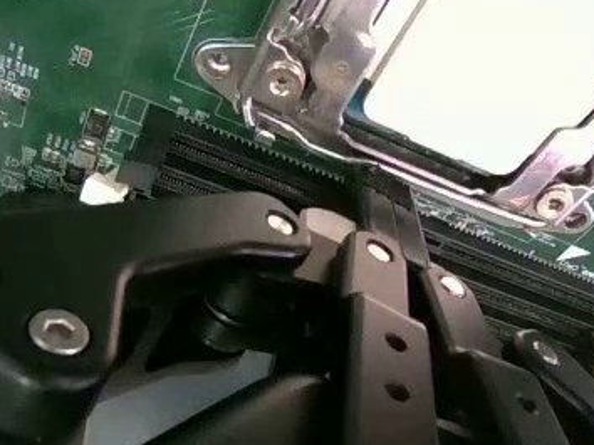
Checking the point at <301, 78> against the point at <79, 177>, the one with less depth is the point at <301, 78>.
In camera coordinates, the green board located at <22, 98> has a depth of 14.3 cm.
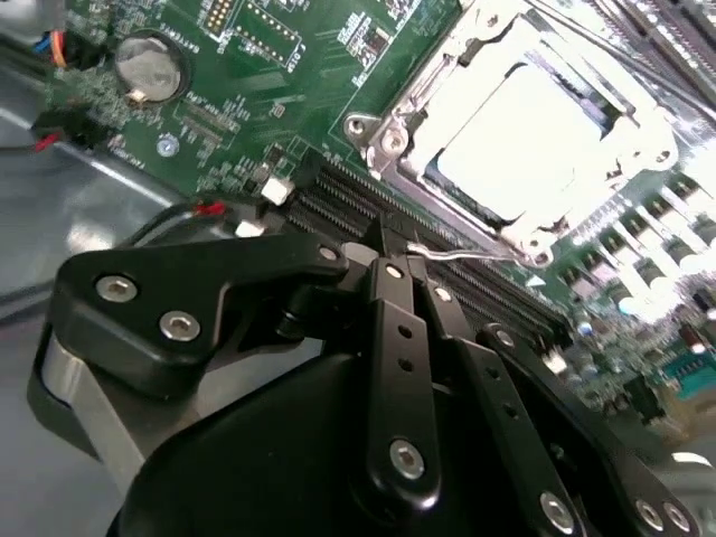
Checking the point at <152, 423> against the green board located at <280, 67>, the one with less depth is the point at <152, 423>.
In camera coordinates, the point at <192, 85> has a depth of 14.9 cm.
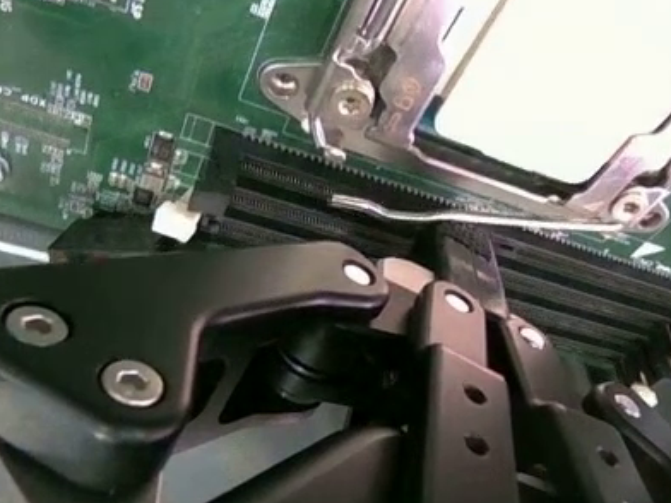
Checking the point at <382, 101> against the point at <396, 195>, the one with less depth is the point at <382, 101>.
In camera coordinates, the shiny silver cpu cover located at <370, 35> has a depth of 12.0 cm.
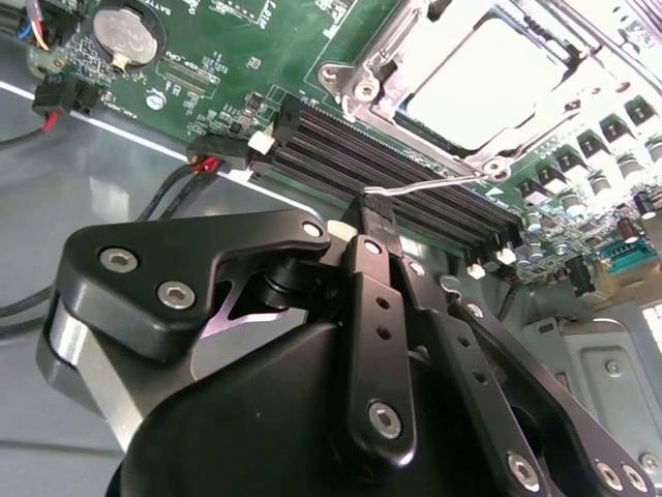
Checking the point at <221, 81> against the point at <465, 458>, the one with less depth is the point at <465, 458>.
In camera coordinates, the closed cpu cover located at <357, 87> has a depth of 14.4 cm.
